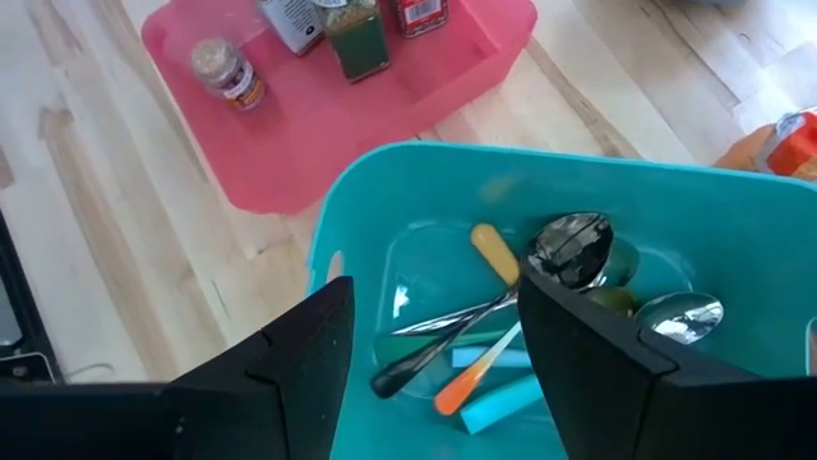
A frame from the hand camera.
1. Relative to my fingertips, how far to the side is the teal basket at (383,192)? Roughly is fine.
Left by 1 in.
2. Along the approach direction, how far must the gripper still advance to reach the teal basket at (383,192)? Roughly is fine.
6 in.
